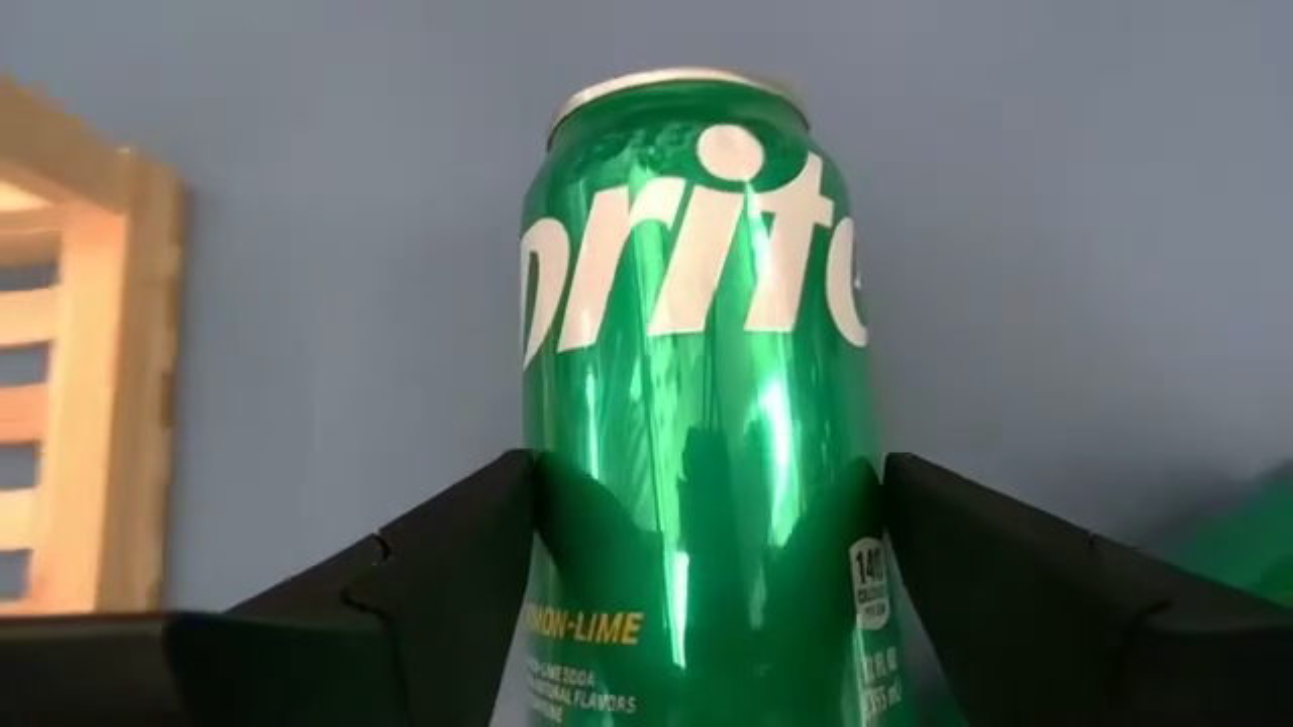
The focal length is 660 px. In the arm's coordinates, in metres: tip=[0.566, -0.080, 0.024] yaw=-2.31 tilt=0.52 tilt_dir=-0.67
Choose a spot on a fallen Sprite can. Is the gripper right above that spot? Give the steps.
Fallen Sprite can: at (695, 384)
Going straight down, the gripper lands at: (712, 483)
Offset right in the picture: about -0.003 m
Offset up in the picture: about 0.014 m
Picture right, in the arm's axes = (cos(yaw), sin(yaw)) = (cos(-2.31), sin(-2.31)) = (-0.674, -0.739)
Picture up, in the arm's axes = (-sin(yaw), cos(yaw)) = (0.739, -0.674)
Move = offset right * picture right + offset up * picture up = -0.003 * (-0.674, -0.739) + 0.014 * (0.739, -0.674) = (0.012, -0.007) m
Goal = tip + move = (0.566, -0.080) + (0.012, -0.007) = (0.578, -0.087) m
Length of the move = sqrt(0.012^2 + (-0.007)^2) = 0.014 m
Lined up (within 0.02 m)? 0.014 < 0.02, so yes
